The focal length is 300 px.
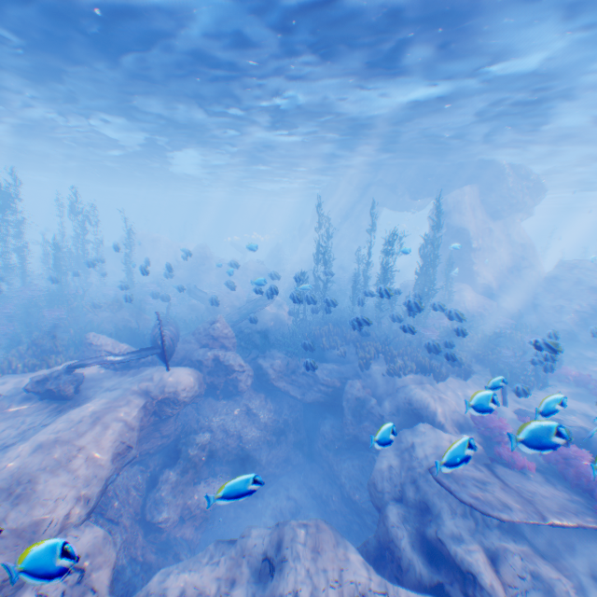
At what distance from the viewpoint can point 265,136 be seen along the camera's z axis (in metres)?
20.9

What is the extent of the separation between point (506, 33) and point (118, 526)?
743 inches

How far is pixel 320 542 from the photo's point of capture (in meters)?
6.68

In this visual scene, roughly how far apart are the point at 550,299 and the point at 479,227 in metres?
7.07

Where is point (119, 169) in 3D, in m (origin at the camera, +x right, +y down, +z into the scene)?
(-21.66, -15.66, 36.19)

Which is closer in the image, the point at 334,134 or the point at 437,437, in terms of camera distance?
the point at 437,437

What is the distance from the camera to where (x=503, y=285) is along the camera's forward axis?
75.9 ft

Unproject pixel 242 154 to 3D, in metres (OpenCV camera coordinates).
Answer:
(-4.83, -12.53, 25.95)

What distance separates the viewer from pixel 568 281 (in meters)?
20.2

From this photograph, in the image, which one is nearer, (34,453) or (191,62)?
(34,453)

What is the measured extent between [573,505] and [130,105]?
963 inches

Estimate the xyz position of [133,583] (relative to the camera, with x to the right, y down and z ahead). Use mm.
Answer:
(-4451, 7705, 8070)

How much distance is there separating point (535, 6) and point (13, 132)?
3312 cm

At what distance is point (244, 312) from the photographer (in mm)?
17078

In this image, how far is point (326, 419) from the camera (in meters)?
13.6

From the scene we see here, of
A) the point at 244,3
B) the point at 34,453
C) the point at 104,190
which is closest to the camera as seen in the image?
the point at 34,453

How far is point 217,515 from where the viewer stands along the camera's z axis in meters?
13.2

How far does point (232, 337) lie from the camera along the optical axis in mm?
14352

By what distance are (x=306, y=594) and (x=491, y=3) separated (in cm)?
1510

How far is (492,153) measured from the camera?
2169 cm

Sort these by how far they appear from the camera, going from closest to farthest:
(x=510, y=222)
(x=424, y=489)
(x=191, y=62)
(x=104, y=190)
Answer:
(x=424, y=489) < (x=191, y=62) < (x=510, y=222) < (x=104, y=190)

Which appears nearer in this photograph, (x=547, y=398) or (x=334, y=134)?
(x=547, y=398)

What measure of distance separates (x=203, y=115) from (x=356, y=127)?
915 centimetres
